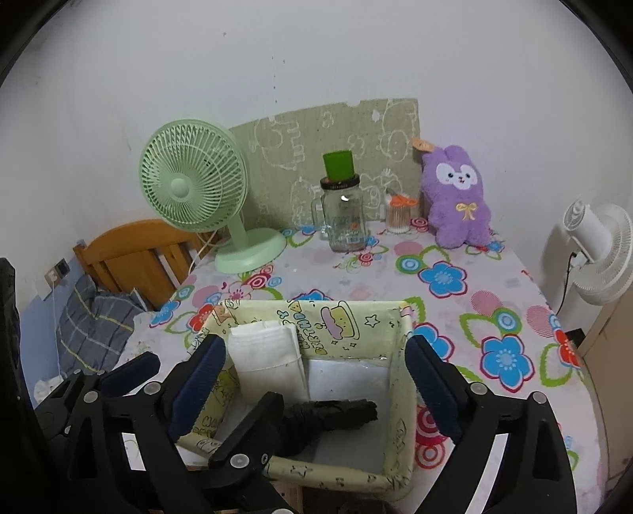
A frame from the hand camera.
Let me check the distance from the spot at pixel 135,339 to the spot at pixel 140,114. Use centimetres.
63.1
What's the depth of the spot at pixel 140,114 in this frame? Use centimetres.
45.2
Distance from camera: which is greater, the spot at pixel 338,369 or the spot at pixel 272,237?
spot at pixel 272,237
Depth estimate for the spot at pixel 258,364, please. Use centimetres.
21.9
Give me the range from the camera to the spot at pixel 135,339. Use centimetres.
49.8
Work out how far the spot at pixel 304,209 is from the camera's viewpoint. Use centimetres.
58.5
What's the depth to the spot at pixel 329,64? Use centimetres.
37.0
Checking: how far is the spot at pixel 304,209 from the spot at pixel 272,237? Use centimetres.
10.9
